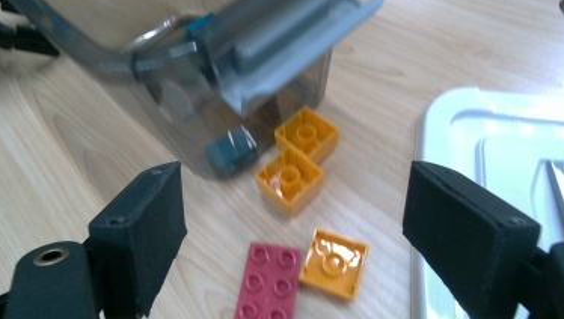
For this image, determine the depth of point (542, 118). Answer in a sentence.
Point (542, 118) lies at roughly 0.229 m from the camera.
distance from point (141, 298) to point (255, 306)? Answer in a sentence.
Going straight from point (141, 298) to point (255, 306) covers 0.116 m.
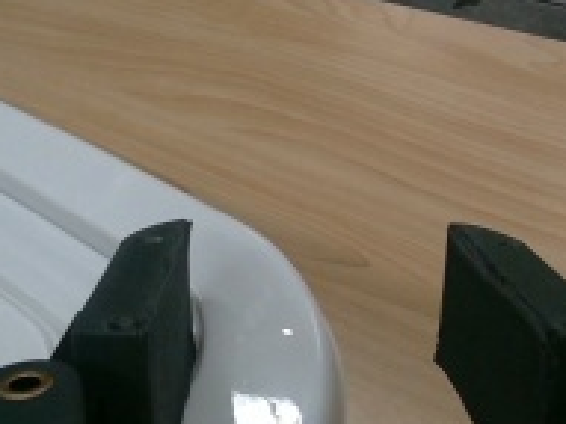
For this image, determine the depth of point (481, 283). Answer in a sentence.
Point (481, 283) lies at roughly 0.084 m from the camera.
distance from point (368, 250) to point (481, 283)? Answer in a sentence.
Going straight from point (368, 250) to point (481, 283) covers 0.194 m.
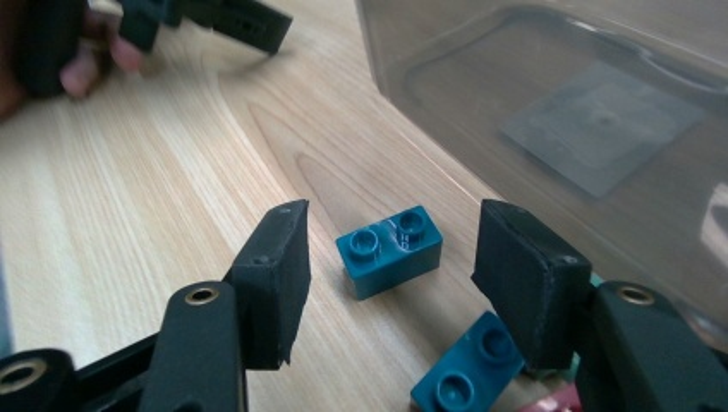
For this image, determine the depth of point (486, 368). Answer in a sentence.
Point (486, 368) lies at roughly 0.083 m from the camera.
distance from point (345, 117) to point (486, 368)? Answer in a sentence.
Going straight from point (345, 117) to point (486, 368) covers 0.132 m.
